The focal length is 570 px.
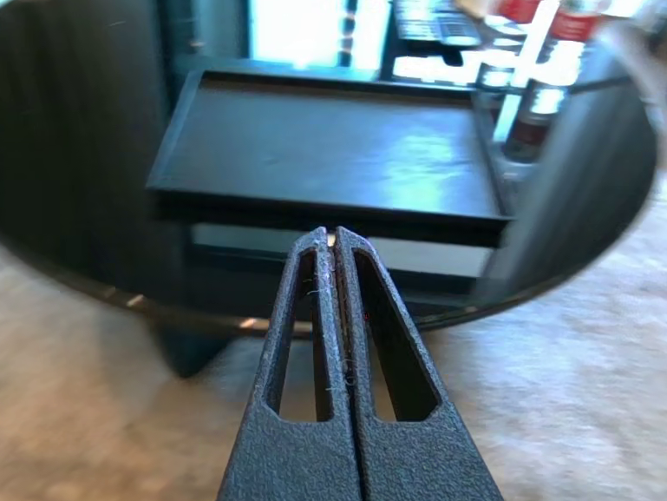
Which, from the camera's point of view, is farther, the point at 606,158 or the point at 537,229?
the point at 606,158

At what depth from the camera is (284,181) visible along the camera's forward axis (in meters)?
0.588

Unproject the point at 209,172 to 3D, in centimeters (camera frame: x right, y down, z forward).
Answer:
(-13.1, -8.0, 58.7)

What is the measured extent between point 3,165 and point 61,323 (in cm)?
46.4

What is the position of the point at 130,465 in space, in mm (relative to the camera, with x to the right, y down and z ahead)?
(-299, 317, 793)

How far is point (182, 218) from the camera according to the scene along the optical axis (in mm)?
538

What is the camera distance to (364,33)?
874 millimetres

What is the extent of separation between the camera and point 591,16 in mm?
745

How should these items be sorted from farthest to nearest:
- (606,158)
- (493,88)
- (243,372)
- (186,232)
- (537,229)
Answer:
(243,372), (493,88), (606,158), (537,229), (186,232)

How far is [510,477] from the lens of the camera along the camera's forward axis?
0.852 m

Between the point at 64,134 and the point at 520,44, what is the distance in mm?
602

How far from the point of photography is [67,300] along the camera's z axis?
0.985m

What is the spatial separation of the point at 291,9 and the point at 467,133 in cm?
39.8

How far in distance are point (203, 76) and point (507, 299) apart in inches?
18.08

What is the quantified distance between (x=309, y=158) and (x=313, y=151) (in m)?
0.015

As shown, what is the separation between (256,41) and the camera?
81.7 centimetres

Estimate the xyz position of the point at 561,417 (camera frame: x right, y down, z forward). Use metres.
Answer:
(0.367, 0.272, 0.941)

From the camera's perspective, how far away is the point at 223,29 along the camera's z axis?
82.8 cm

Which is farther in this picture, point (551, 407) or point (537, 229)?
point (551, 407)

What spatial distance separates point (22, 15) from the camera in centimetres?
80.0

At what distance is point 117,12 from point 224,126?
344 mm

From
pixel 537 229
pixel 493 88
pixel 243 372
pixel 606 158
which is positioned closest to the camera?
pixel 537 229

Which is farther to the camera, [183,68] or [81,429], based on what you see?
[81,429]
